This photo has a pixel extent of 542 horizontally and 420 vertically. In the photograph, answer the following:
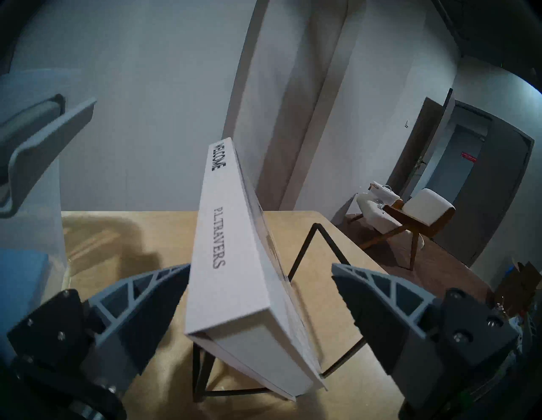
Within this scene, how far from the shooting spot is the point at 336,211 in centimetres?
224.2

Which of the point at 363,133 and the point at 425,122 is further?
the point at 425,122

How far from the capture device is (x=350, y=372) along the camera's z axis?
22.3 cm

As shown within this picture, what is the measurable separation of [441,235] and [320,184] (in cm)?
250.4

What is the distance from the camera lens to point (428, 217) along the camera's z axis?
6.017ft

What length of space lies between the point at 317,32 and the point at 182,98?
1.096 meters

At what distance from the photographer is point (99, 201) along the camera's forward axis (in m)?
1.094

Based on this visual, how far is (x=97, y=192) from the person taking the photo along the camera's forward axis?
1072 millimetres

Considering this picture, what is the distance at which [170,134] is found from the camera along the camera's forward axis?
3.470 feet

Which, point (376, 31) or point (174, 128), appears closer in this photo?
point (174, 128)

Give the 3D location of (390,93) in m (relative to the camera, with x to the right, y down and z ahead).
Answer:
(1.130, -1.052, 1.690)

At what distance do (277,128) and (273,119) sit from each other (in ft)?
0.255

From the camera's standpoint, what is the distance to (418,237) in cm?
187.8

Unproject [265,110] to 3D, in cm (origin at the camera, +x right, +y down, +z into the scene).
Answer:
(-1.1, -70.2, 144.3)

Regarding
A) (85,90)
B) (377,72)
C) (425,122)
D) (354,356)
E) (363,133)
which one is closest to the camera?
(354,356)

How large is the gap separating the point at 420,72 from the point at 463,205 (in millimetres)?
1965

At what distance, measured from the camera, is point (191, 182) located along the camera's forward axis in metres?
1.272
